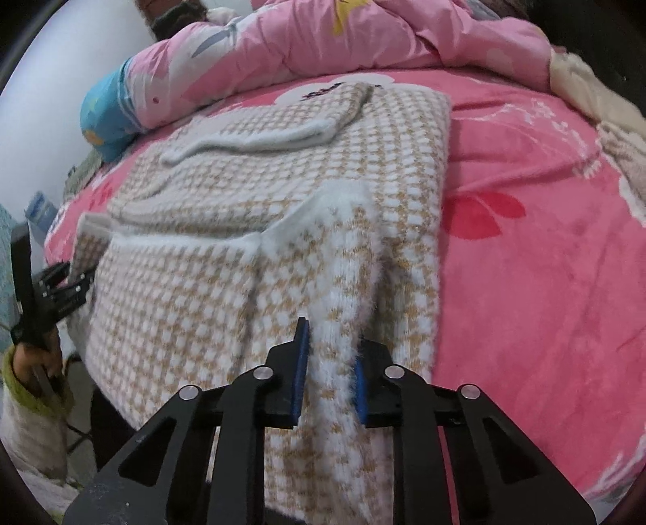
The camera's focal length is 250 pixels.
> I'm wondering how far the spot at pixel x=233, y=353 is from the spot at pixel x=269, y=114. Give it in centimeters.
23.2
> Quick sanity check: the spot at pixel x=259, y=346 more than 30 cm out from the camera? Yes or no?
no
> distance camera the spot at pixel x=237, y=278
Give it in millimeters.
149
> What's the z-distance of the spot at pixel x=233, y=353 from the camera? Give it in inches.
5.2
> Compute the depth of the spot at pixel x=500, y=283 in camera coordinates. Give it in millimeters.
125
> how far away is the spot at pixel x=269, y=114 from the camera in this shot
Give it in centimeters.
22.3
